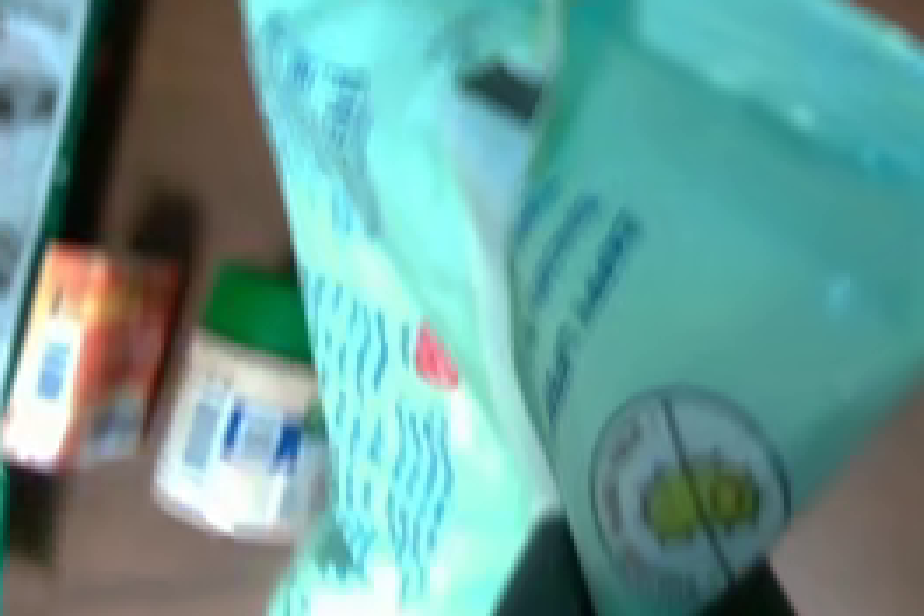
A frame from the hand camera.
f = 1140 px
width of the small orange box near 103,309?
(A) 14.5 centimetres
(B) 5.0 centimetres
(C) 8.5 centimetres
B
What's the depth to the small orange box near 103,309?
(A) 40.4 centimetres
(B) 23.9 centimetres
A
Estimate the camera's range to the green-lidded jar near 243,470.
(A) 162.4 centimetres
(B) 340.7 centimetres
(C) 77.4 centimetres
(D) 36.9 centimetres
D
